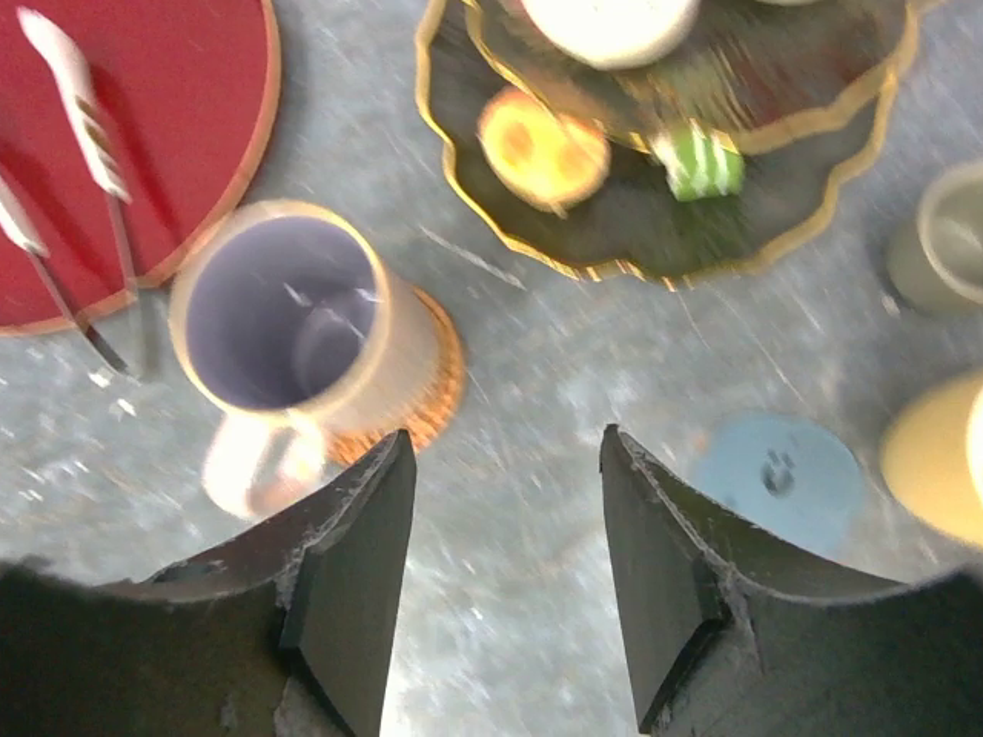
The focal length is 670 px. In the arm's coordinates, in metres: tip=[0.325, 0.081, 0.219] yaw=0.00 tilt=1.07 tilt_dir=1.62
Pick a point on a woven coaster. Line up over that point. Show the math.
Woven coaster: pixel (433, 410)
Where the gripper would land: (546, 470)
Error right in the image ≈ -0.061 m
Error up in the image ≈ 0.032 m
Image right, in the arm's axes = (cos(yaw), sin(yaw)) = (cos(0.00), sin(0.00)) = (1.000, 0.000)
Image up, in the arm's axes = (-sin(yaw), cos(yaw)) = (0.000, 1.000)
Move = error right · image right + error up · image up = -0.061 · (1.000, 0.000) + 0.032 · (0.000, 1.000) = (-0.061, 0.032) m
Goal = tip + move = (0.325, 0.081) + (-0.061, 0.032) = (0.264, 0.113) m
Length of the move = √((-0.061)² + 0.032²) = 0.069 m
Already lined up (within 0.02 m)? 0.069 ≥ 0.02, so no
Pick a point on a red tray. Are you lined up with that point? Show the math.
Red tray: pixel (185, 62)
Where the gripper would land: (546, 470)
Error right in the image ≈ -0.225 m
Error up in the image ≈ 0.252 m
Image right, in the arm's axes = (cos(yaw), sin(yaw)) = (cos(0.00), sin(0.00)) = (1.000, 0.000)
Image up, in the arm's axes = (-sin(yaw), cos(yaw)) = (0.000, 1.000)
Move = error right · image right + error up · image up = -0.225 · (1.000, 0.000) + 0.252 · (0.000, 1.000) = (-0.225, 0.252) m
Goal = tip + move = (0.325, 0.081) + (-0.225, 0.252) = (0.100, 0.333) m
Length of the move = √((-0.225)² + 0.252²) = 0.338 m
Lined up (within 0.02 m)? 0.338 ≥ 0.02, so no
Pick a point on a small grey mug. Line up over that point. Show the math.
Small grey mug: pixel (980, 249)
Where the gripper would land: (546, 470)
Error right in the image ≈ 0.229 m
Error up in the image ≈ 0.114 m
Image right, in the arm's axes = (cos(yaw), sin(yaw)) = (cos(0.00), sin(0.00)) = (1.000, 0.000)
Image up, in the arm's axes = (-sin(yaw), cos(yaw)) = (0.000, 1.000)
Move = error right · image right + error up · image up = 0.229 · (1.000, 0.000) + 0.114 · (0.000, 1.000) = (0.229, 0.114) m
Goal = tip + move = (0.325, 0.081) + (0.229, 0.114) = (0.554, 0.195) m
Length of the move = √(0.229² + 0.114²) = 0.256 m
Already lined up (within 0.02 m)? 0.256 ≥ 0.02, so no
